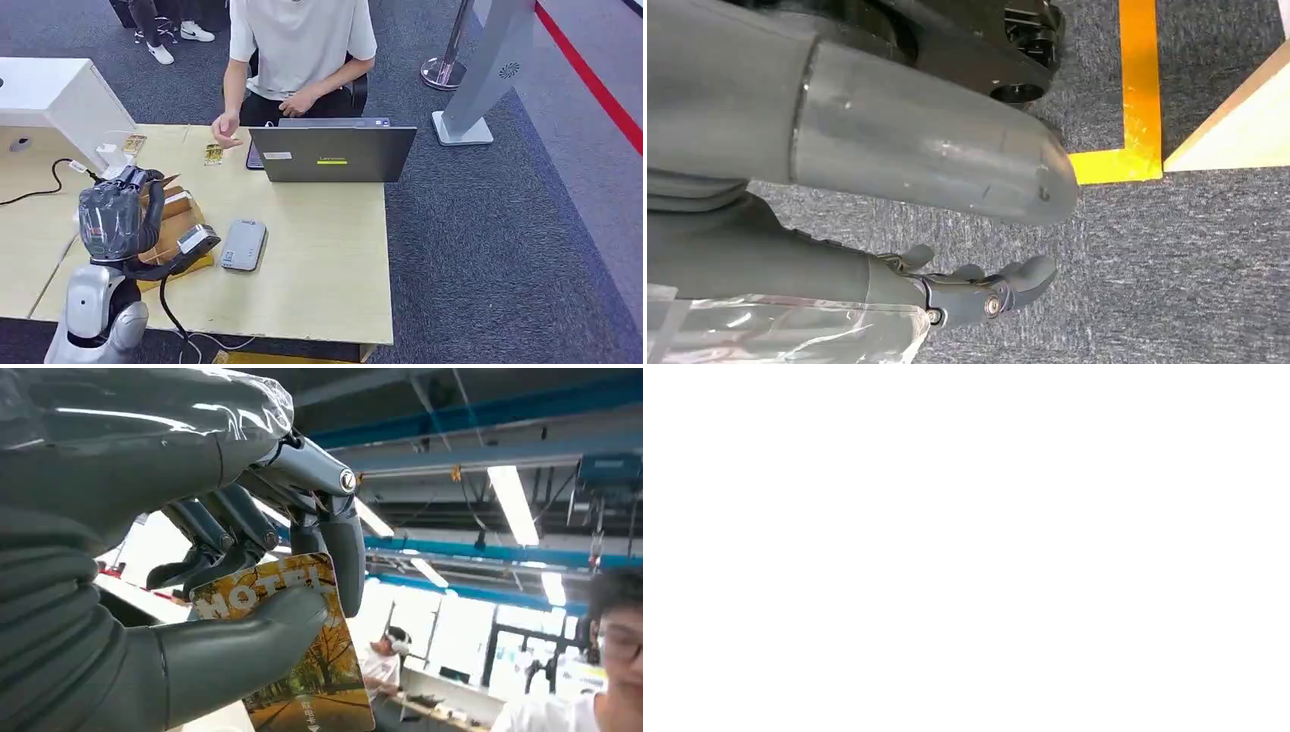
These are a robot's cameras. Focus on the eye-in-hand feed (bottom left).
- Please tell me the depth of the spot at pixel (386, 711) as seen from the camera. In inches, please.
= 92.9
